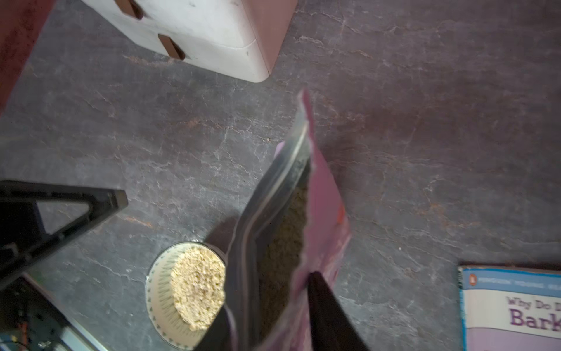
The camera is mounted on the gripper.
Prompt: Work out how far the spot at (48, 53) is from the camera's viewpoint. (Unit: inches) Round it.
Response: 15 inches.

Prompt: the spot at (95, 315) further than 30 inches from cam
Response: No.

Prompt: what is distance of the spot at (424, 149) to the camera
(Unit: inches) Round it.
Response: 10 inches.

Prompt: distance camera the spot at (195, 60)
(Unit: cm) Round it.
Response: 31 centimeters.

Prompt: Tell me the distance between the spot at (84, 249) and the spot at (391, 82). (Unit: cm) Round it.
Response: 54 centimeters.

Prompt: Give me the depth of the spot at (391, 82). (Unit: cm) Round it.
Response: 27 centimeters.

